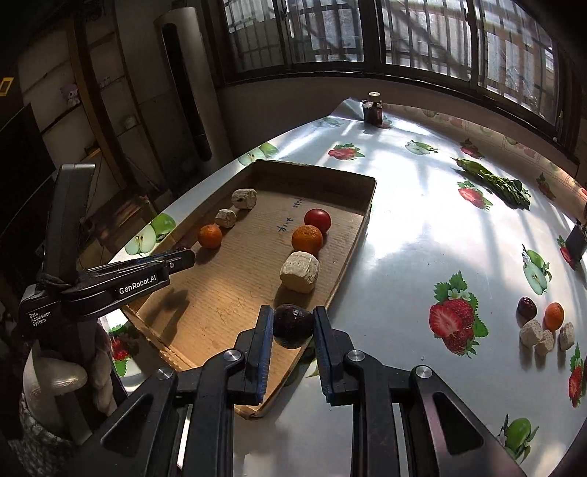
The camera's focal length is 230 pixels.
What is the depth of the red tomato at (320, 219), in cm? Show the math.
Actual size ≈ 3.0 cm
Edge pixels: (306, 212), (330, 225)
Size in the image = √((330 - 306)² + (225 - 212)²) = 27 px
Distance = focal length · actual size / size in the image = 230 · 3.0 / 27 = 25.6 cm
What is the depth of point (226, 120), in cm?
175.5
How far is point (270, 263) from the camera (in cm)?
24.3
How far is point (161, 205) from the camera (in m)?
1.765
